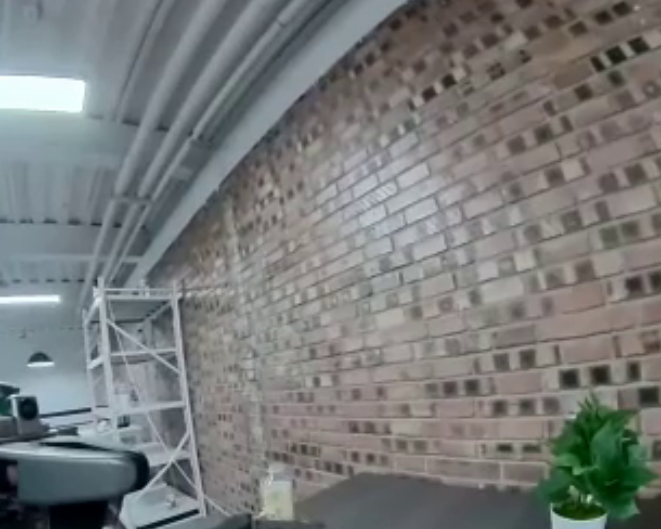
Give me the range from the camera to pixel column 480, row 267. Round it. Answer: 91 cm
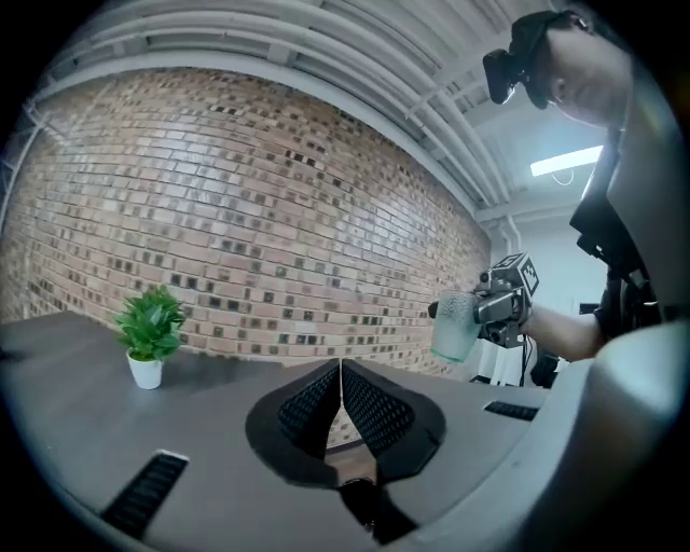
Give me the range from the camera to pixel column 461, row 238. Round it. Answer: 154 cm
